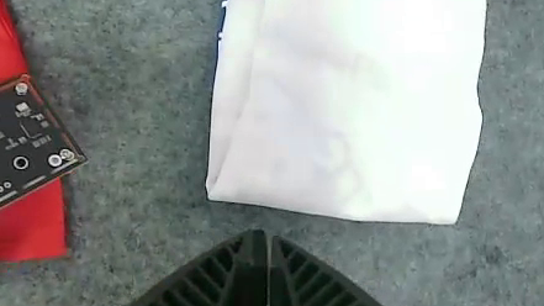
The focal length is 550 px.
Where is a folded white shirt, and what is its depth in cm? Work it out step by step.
Location: (357, 70)
Edge pixels: (215, 57), (478, 78)
Size in pixels = √((478 - 215)² + (78 - 57)²) = 264 px
Real size ≈ 15.2 cm
Distance from the camera = focal length · real size / size in pixels = 550 · 15.2 / 264 = 31.7 cm
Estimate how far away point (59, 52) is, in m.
0.325
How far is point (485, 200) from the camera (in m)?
0.364
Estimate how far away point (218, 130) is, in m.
0.292
